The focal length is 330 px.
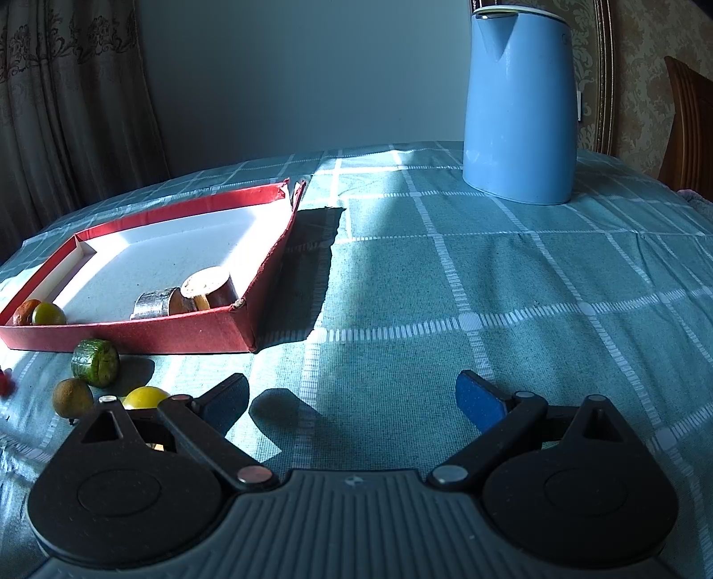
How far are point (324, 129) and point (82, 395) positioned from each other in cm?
107.0

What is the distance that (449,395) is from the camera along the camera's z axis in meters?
0.152

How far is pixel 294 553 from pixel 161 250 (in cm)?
34.6

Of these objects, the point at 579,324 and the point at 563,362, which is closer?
the point at 563,362

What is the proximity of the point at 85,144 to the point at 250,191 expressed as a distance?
1.013 m

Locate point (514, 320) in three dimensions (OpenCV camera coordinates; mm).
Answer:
(99, 15, 186)

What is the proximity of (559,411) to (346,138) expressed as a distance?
109.8 cm

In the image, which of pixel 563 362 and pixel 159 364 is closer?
pixel 563 362

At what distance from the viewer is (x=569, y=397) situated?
0.449 ft

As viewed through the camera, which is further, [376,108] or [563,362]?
[376,108]

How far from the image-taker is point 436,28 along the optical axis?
28.49 inches

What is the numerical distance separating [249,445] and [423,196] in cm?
30.7

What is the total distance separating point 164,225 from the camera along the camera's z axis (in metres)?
0.335

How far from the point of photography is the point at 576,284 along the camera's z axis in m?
0.208

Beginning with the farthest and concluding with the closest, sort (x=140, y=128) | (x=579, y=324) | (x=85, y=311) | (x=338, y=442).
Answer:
(x=140, y=128) > (x=85, y=311) > (x=579, y=324) > (x=338, y=442)

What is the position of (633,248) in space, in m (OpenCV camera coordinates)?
(0.274, -0.047, 0.237)

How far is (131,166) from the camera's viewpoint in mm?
1043

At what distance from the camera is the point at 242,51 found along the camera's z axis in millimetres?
882

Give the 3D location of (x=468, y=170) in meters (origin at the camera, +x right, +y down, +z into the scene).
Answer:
(0.146, -0.159, 0.383)

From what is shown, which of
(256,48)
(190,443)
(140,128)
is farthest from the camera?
(140,128)

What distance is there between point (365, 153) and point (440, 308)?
41.7 cm

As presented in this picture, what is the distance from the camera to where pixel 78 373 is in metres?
0.153

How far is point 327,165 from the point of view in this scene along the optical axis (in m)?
0.483
